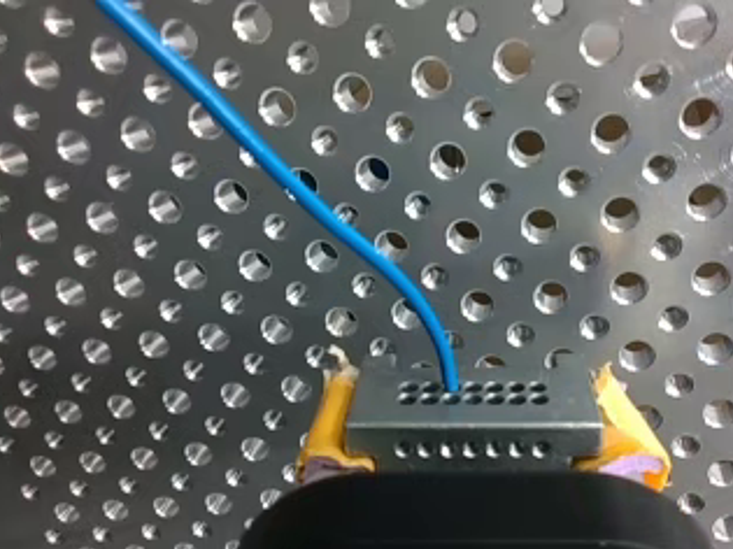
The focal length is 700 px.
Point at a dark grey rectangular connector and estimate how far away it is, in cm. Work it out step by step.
Location: (522, 422)
Opposite edges: (350, 414), (599, 414)
Size in the image = 599 − 350 = 249 px
Real size ≈ 4.1 cm
Distance = focal length × real size / size in the image = 700 × 4.1 / 249 = 11.5 cm
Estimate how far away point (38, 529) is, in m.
0.254
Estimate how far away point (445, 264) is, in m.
0.187
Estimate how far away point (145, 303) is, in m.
0.207
